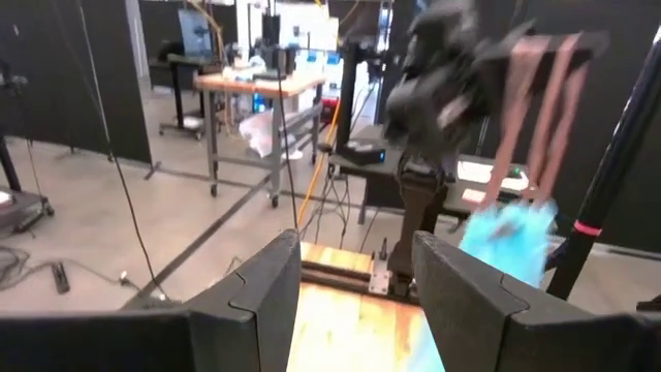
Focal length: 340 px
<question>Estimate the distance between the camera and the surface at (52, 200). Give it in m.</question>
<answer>2.67 m</answer>
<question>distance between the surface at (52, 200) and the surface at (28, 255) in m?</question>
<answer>0.76 m</answer>
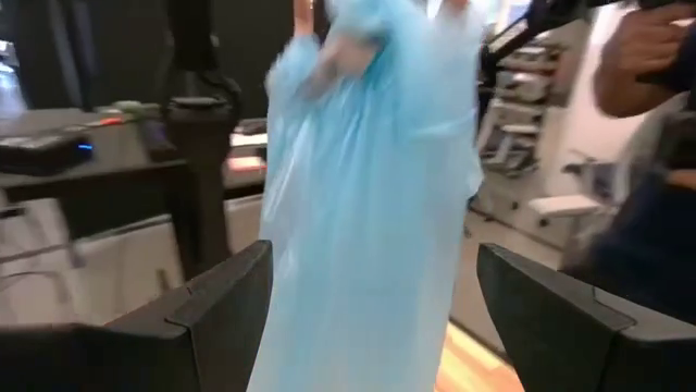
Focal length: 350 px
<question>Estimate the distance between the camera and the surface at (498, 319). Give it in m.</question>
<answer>0.09 m</answer>
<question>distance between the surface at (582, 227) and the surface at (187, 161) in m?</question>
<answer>1.38 m</answer>
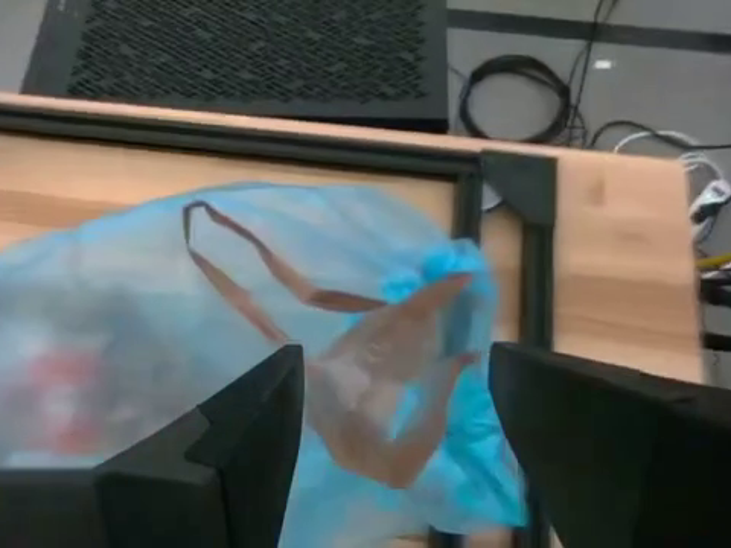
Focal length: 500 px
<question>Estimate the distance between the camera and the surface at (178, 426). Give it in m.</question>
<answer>0.07 m</answer>
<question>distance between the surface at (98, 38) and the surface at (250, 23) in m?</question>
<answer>0.22 m</answer>
